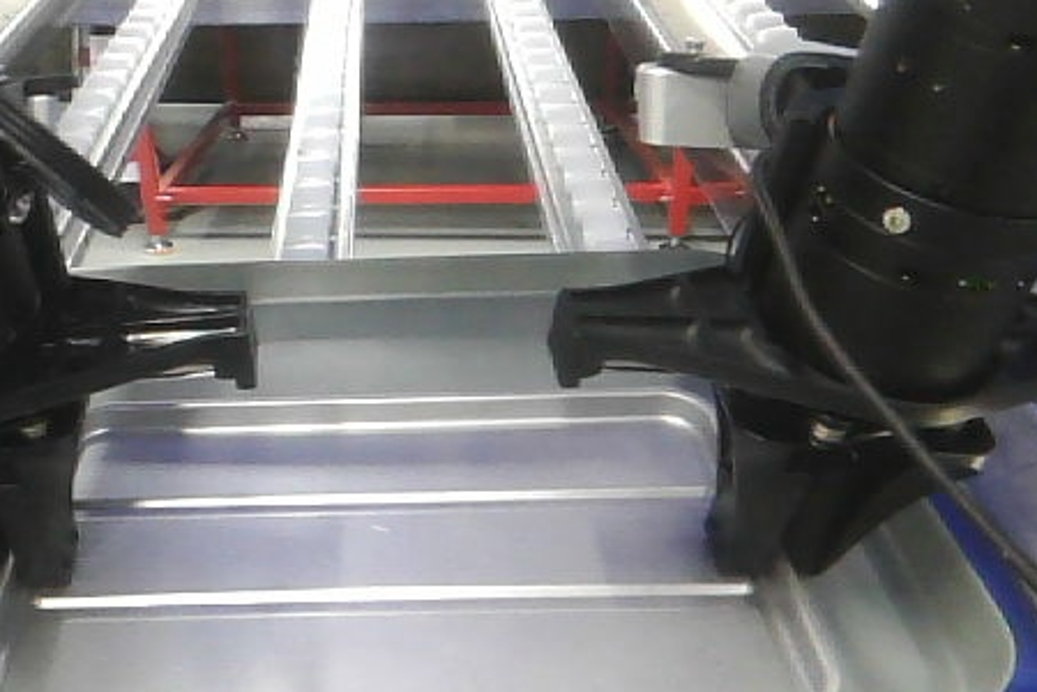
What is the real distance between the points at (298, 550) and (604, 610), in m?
0.097
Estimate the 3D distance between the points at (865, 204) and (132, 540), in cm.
23.5
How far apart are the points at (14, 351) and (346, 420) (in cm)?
15.8
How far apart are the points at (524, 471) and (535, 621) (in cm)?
7.0
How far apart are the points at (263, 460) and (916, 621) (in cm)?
21.3
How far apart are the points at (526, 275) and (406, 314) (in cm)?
5.6
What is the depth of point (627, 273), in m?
0.493
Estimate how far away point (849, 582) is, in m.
0.349
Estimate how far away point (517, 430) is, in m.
0.413
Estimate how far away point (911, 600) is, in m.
0.340
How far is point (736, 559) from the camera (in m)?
0.340
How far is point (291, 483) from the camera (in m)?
0.389
